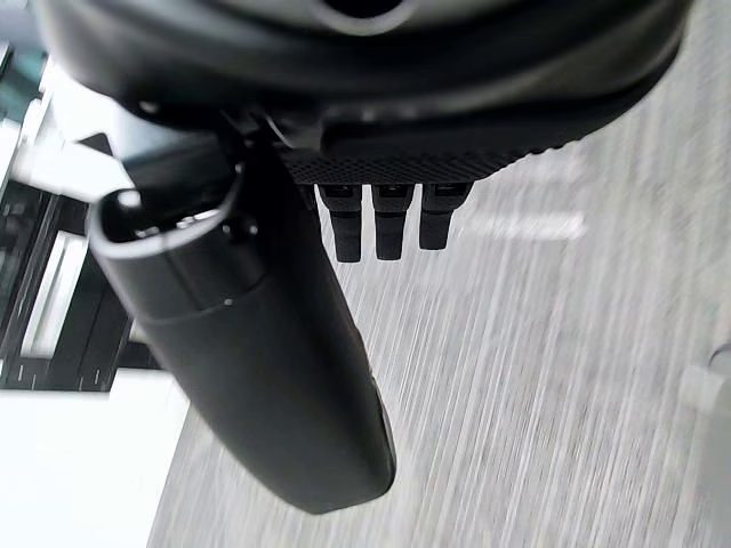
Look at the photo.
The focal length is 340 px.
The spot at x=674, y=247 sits 0.503 m from the camera.
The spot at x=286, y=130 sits 0.055 m from the camera.
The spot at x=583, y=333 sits 0.548 m from the camera.
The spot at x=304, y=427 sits 0.068 m from the camera.
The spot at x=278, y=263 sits 0.055 m from the camera.
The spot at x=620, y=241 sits 0.548 m from the camera.
